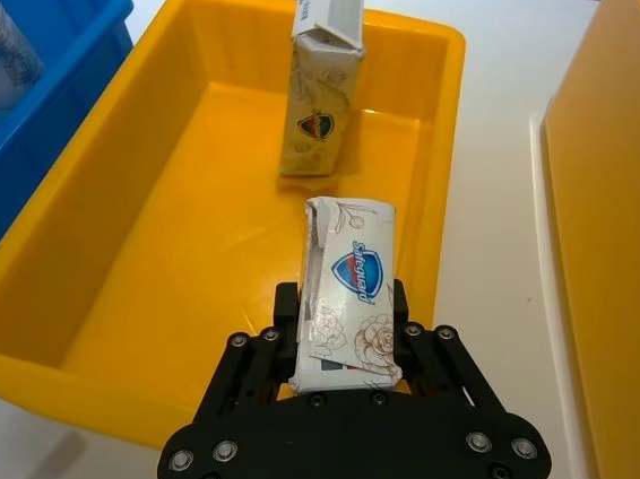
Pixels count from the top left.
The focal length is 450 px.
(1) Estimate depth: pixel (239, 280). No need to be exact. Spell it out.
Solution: Twenty-five centimetres.
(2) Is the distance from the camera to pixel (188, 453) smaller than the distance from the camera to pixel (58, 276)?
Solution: Yes.
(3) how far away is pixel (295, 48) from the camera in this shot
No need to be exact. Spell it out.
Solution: Twenty centimetres.
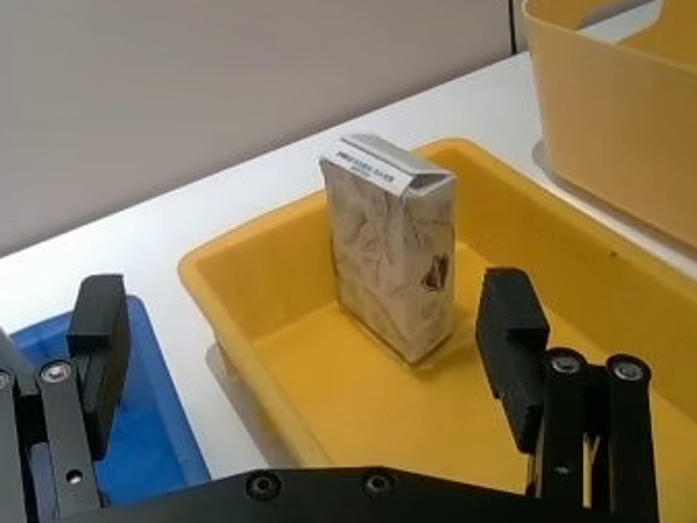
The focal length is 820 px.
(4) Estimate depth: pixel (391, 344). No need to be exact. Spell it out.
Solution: Forty-five centimetres.
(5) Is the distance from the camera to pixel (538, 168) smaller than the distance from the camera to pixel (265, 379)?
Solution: No.
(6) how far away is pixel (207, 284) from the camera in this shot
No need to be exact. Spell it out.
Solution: Forty-two centimetres.
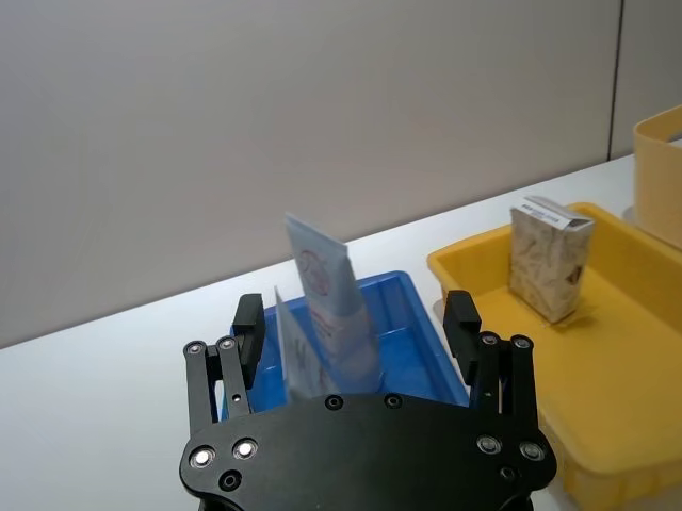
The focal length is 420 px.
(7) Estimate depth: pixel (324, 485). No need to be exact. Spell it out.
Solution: Ten centimetres.
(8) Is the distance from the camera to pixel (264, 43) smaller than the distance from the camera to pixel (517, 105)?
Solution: Yes.
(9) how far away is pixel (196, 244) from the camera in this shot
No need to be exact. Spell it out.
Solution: Fifty-four centimetres.
